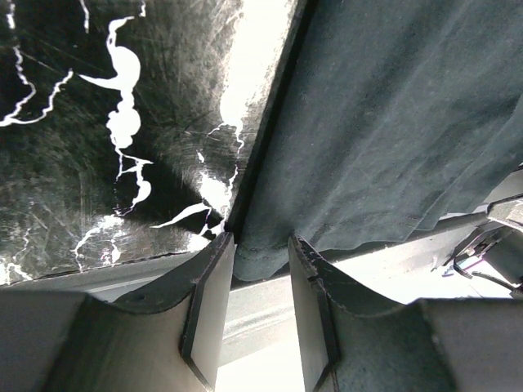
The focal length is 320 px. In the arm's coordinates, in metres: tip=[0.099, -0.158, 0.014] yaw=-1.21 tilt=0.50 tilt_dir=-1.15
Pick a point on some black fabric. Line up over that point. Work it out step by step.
Black fabric: at (398, 132)
Going straight down, the gripper lands at: (254, 233)
Gap right in the image ≈ 0.083 m
Gap up in the image ≈ 0.028 m
Image right, in the arm's axes = (cos(yaw), sin(yaw)) = (cos(-1.21), sin(-1.21)) = (0.353, -0.936)
Image up, in the arm's axes = (-sin(yaw), cos(yaw)) = (0.936, 0.353)
Move = gap right * image right + gap up * image up = 0.083 * (0.353, -0.936) + 0.028 * (0.936, 0.353) = (0.056, -0.068) m
Goal = tip + move = (0.099, -0.158) + (0.056, -0.068) = (0.155, -0.226) m
Length of the move = sqrt(0.056^2 + (-0.068)^2) = 0.088 m
Lined up already (within 0.02 m)? 0.088 >= 0.02, so no
